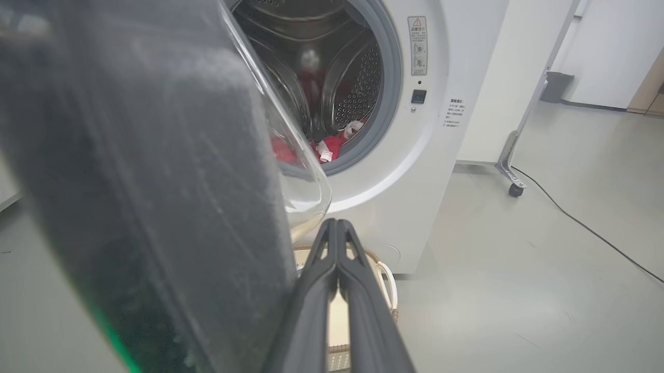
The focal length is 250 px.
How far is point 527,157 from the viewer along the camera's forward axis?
4.609 feet

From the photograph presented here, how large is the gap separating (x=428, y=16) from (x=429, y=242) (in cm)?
62.1

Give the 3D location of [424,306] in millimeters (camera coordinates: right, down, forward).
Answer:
(222, 253, 606)

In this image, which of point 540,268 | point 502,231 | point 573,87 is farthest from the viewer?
point 573,87

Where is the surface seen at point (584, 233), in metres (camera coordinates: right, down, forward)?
(0.911, 0.118, 0.879)

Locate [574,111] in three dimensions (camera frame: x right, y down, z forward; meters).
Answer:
(2.485, -0.927, 2.485)

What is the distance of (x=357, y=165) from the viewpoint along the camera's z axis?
46.7 cm

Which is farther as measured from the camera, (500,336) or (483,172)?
(483,172)

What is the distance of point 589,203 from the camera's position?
105.2cm

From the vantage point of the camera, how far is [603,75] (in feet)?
7.59

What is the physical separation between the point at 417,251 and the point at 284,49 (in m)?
0.60

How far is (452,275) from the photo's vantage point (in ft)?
2.26

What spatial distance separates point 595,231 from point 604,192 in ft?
1.41

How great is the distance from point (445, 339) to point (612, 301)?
1.715ft

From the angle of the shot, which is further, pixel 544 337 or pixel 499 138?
pixel 499 138

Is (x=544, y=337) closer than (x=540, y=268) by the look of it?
Yes

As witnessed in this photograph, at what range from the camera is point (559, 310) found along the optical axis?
2.028 ft

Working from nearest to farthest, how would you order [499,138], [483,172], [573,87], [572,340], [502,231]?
[572,340] → [502,231] → [499,138] → [483,172] → [573,87]

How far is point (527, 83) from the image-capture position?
92.2cm

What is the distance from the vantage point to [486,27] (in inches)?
13.02

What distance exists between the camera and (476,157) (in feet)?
3.70

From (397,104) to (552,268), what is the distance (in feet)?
2.39

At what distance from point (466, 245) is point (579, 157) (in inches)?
52.34
